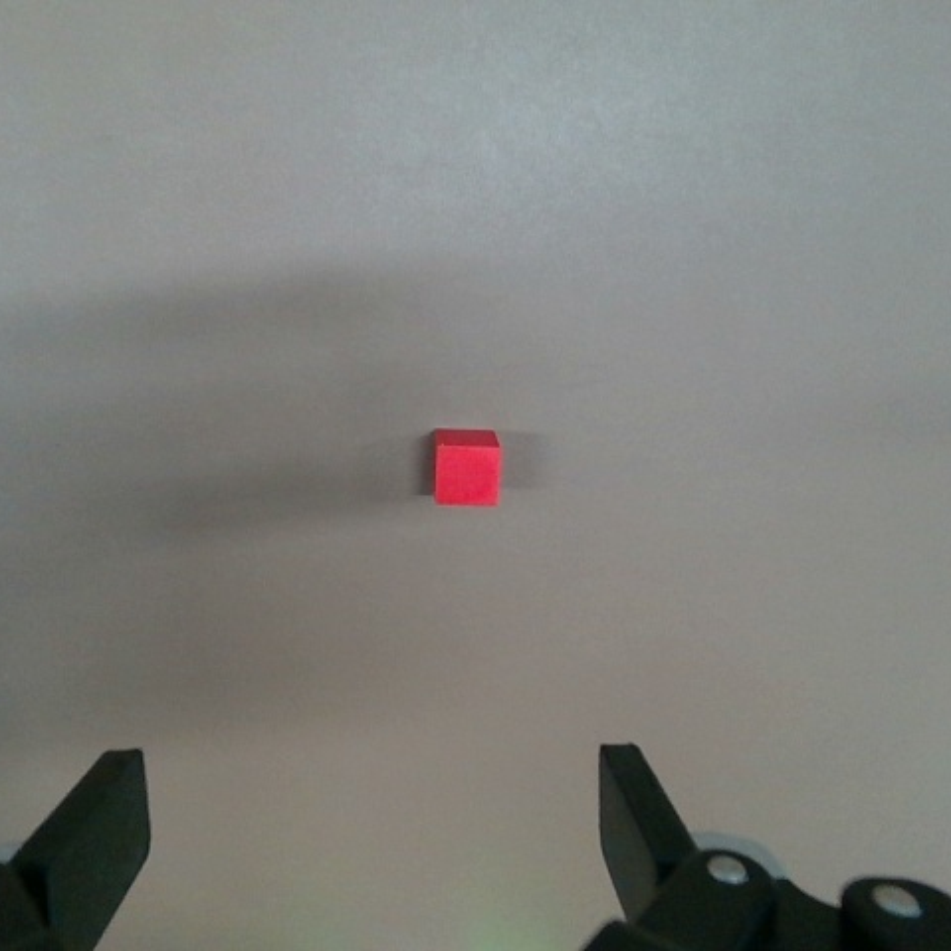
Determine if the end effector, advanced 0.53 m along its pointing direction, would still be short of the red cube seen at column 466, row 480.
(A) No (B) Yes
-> (A) No
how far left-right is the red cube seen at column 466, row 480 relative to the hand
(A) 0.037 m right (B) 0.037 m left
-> (A) 0.037 m right
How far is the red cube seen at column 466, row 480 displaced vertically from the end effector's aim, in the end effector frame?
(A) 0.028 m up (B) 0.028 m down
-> (A) 0.028 m up
